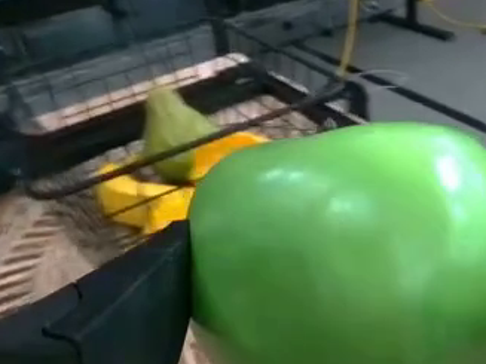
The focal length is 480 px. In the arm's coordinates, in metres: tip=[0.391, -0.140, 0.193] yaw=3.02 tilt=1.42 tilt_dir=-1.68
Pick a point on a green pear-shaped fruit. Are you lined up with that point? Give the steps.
Green pear-shaped fruit: pixel (173, 125)
Going straight down, the gripper lands at: (359, 237)
Error right in the picture: about -0.154 m
Error up in the picture: about 0.319 m
Picture right, in the arm's axes = (cos(yaw), sin(yaw)) = (cos(3.02), sin(3.02)) = (-0.993, 0.121)
Picture up, in the arm's axes = (-sin(yaw), cos(yaw)) = (-0.121, -0.993)
Move = error right * picture right + error up * picture up = -0.154 * (-0.993, 0.121) + 0.319 * (-0.121, -0.993) = (0.114, -0.335) m
Target = tip + move = (0.391, -0.140) + (0.114, -0.335) = (0.505, -0.475) m
Distance to move = sqrt(0.114^2 + (-0.335)^2) = 0.354 m
Lined up (within 0.02 m)? 0.354 >= 0.02, so no
